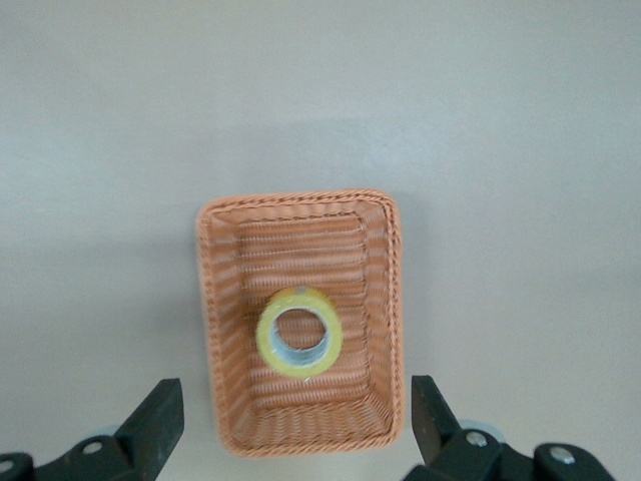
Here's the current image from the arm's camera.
### From the camera's point of view, is pixel <77, 457> or pixel <174, 43> farther away?
Pixel <174, 43>.

### Please tell me the depth of pixel <513, 302> as seen from the camera. Give it in m.
~0.544 m.

### how far is it pixel <425, 193> to pixel <607, 163>
Give it in m.
~0.250 m.

### Estimate the distance from the camera to pixel <607, 163>. Give it in m.
~0.517 m.

### Along the viewing direction, how far away is pixel <425, 193> (m)?
~0.520 m.

### What is the distance between the camera and pixel <210, 309> (m)?
~0.483 m.

